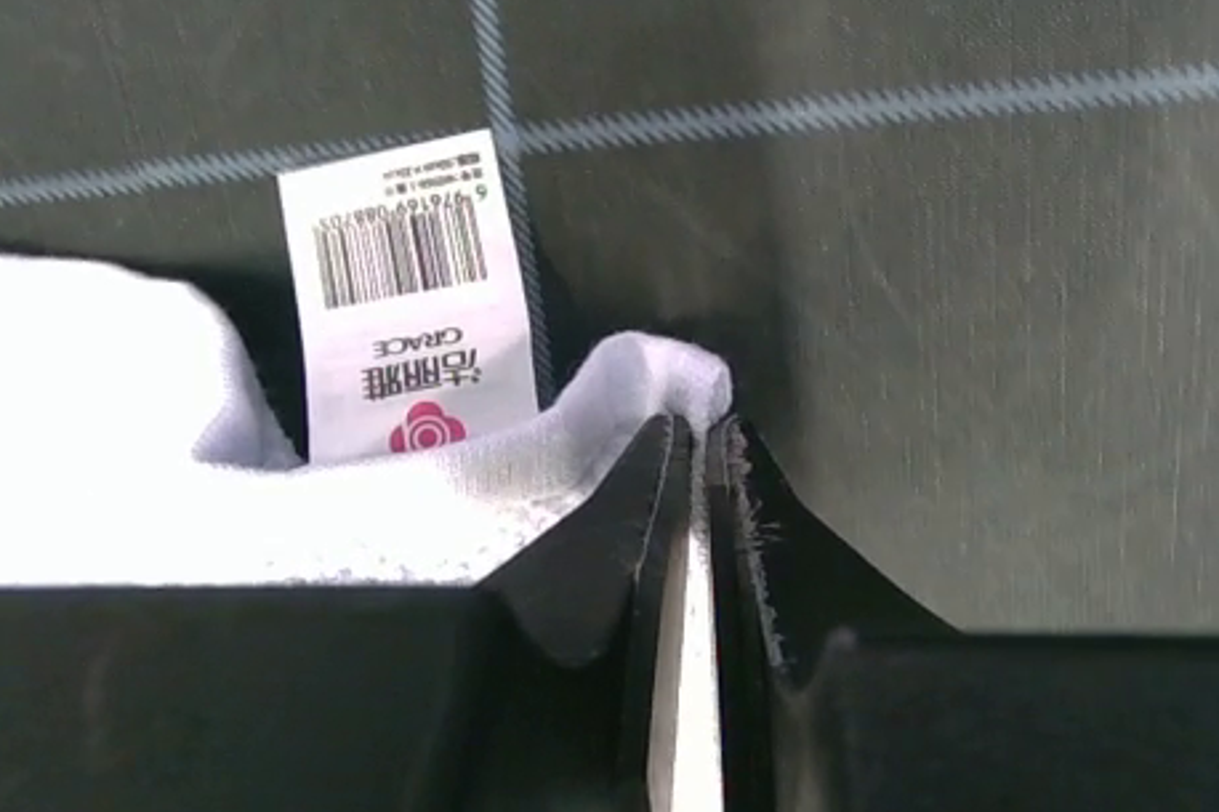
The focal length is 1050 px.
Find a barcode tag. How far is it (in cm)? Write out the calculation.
Position in the image: (411, 304)
Edges: (388, 152), (427, 447)
Size in the image = √((427 − 388)² + (447 − 152)²) = 298 px
Real size ≈ 4.4 cm
Distance from the camera = focal length × real size / size in the image = 1050 × 4.4 / 298 = 15.5 cm
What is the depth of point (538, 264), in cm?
14.6
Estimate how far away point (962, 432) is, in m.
0.148
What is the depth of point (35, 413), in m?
0.160
